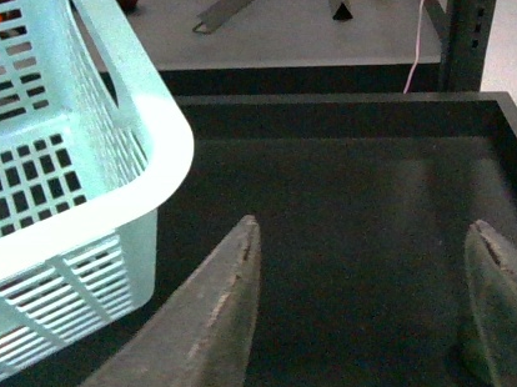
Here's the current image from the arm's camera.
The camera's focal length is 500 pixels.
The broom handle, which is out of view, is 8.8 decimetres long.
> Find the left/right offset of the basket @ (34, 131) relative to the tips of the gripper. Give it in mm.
It comes to 254 millimeters left.
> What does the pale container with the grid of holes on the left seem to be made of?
It seems to be made of plastic.
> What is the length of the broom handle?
8.8 decimetres
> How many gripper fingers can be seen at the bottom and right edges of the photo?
Two
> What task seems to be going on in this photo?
The gripper seems to be reaching over a dark shelf, perhaps to pick up or place something there.
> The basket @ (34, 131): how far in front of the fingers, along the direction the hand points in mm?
Roughly 286 millimeters ahead of the tips.
